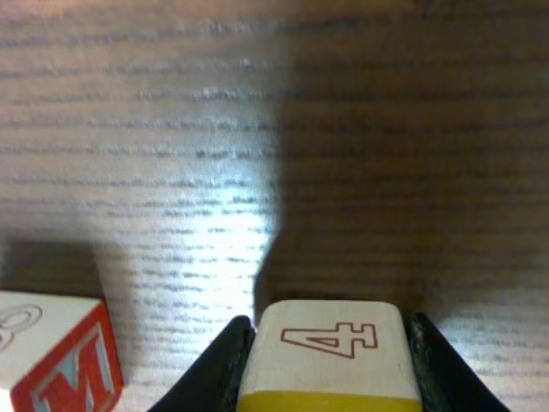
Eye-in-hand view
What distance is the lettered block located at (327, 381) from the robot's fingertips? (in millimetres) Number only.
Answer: 24
